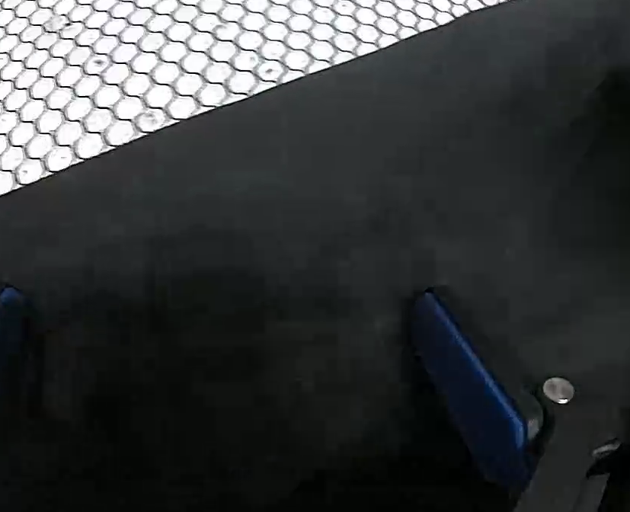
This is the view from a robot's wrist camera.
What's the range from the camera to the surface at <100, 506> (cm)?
9.7
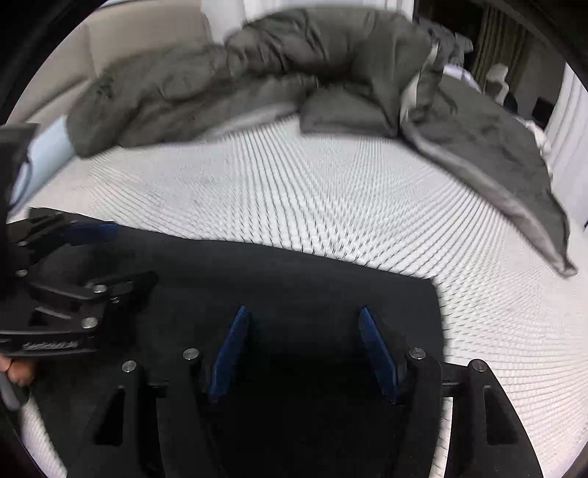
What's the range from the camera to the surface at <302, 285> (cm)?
15.6
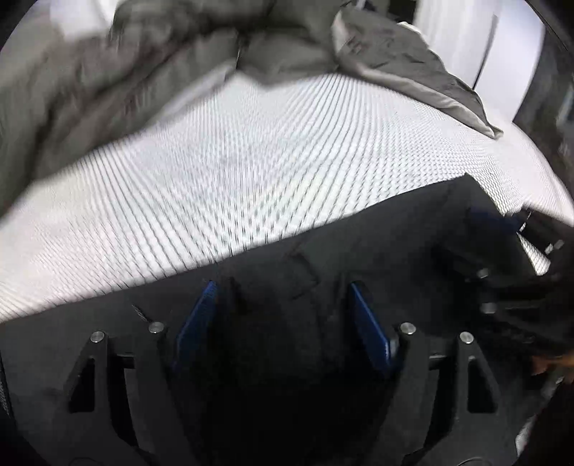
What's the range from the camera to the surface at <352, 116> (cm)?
32.1
